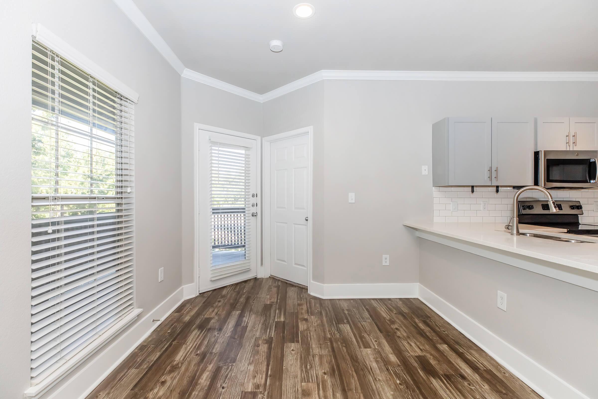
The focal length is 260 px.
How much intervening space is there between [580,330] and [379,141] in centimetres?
219

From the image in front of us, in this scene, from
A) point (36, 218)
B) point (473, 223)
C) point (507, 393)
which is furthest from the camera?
point (473, 223)

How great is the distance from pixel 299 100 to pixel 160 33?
1578 mm

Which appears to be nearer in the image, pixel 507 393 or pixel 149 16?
pixel 507 393

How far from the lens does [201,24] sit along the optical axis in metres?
2.19

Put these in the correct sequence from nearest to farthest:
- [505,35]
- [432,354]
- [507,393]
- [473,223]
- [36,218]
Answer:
[36,218] → [507,393] → [432,354] → [505,35] → [473,223]

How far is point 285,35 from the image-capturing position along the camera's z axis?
7.66 ft

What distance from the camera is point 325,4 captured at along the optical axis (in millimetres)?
1967

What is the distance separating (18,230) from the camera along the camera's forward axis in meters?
1.16

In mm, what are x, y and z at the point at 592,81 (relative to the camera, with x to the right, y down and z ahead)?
(3288, -1323, 2943)

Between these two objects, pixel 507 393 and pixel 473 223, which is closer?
pixel 507 393

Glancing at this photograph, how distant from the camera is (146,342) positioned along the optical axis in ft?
6.87

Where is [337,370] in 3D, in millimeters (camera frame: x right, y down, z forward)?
(257, 1144, 1757)

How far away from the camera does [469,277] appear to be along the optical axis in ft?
7.36

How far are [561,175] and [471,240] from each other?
161 cm

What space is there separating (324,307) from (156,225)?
1.85 m

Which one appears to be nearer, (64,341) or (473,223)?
(64,341)

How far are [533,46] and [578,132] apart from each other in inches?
38.7

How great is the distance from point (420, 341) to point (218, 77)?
3387 mm

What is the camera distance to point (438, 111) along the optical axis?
300 centimetres

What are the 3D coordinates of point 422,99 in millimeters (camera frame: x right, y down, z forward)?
(1411, -1141, 3002)

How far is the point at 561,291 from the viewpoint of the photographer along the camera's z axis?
1.50 meters

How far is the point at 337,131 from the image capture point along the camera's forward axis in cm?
302
